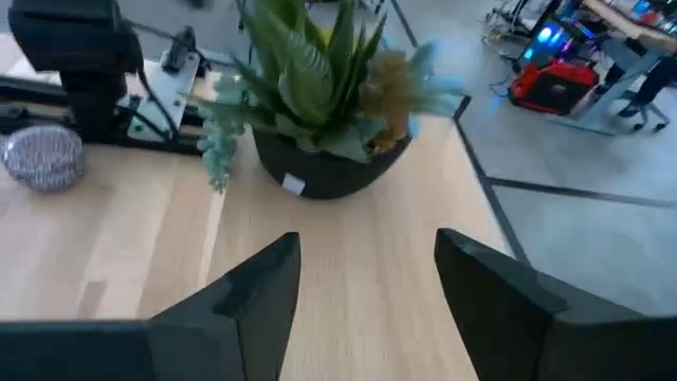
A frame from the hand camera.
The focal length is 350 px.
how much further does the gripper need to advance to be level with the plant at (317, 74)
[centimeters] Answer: 8.8cm.
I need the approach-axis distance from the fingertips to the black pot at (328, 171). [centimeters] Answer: 9.8cm.
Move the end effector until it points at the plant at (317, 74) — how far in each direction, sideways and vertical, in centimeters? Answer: Left by 2.1cm, up by 4.9cm.
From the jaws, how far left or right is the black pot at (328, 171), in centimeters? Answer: Left by 1.7cm.
